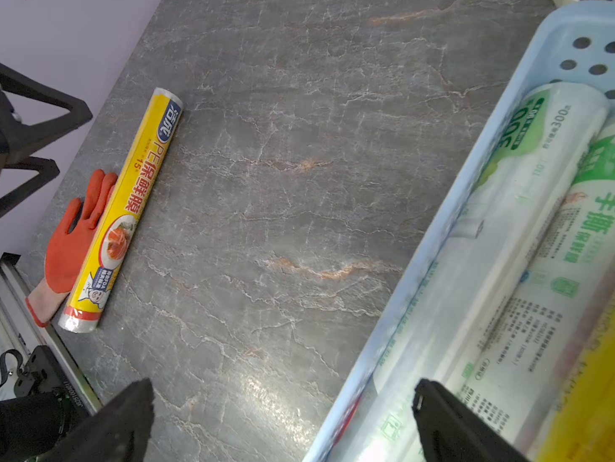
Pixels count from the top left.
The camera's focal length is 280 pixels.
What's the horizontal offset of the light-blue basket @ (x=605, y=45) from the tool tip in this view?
185 mm right

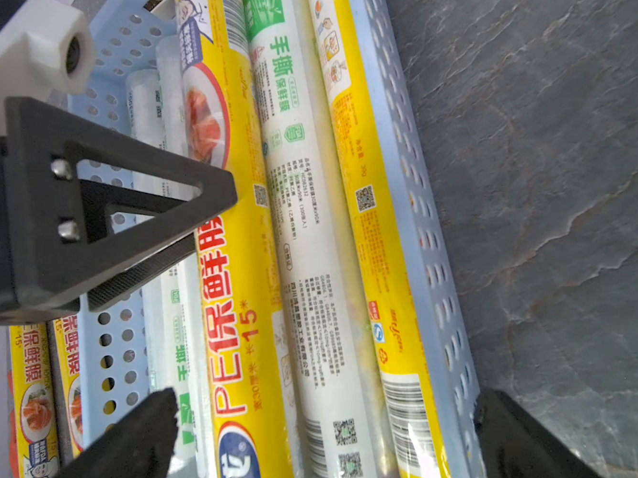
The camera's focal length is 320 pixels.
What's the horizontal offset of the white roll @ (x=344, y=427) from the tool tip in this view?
10 mm right

